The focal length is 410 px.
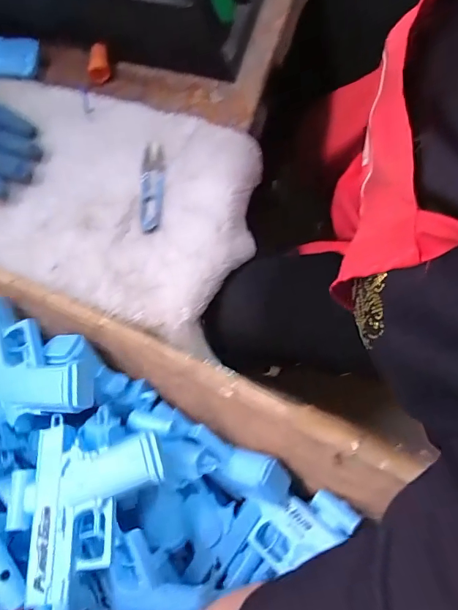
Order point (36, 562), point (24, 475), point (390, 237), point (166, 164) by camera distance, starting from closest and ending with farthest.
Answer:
point (390, 237) < point (36, 562) < point (24, 475) < point (166, 164)

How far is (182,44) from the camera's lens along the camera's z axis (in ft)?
1.49

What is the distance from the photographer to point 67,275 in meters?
0.40

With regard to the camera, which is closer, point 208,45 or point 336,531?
point 336,531

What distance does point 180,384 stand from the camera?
401 mm

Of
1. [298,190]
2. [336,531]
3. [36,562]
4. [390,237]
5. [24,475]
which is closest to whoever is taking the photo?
[390,237]

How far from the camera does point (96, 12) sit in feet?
1.44

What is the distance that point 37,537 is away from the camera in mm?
317

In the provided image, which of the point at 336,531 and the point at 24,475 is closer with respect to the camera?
the point at 24,475

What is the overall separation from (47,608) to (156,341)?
0.22 meters

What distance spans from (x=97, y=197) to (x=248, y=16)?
276 millimetres

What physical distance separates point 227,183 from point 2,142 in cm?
23.8

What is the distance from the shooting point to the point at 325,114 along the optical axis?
31.18 inches

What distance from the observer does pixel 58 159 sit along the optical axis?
0.44m

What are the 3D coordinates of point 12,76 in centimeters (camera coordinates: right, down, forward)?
(-24.7, -25.9, 46.9)

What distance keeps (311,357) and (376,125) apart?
0.843ft

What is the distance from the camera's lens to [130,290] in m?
0.39

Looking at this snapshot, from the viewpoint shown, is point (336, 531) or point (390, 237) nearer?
point (390, 237)

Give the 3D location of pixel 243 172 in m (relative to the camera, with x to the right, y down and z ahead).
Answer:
(0.014, -0.134, 0.423)

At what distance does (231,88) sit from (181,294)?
0.810 feet

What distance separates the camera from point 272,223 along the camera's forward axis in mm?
929

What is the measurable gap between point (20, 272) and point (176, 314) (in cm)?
15.9

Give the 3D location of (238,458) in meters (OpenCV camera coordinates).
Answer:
(0.010, 0.155, 0.411)
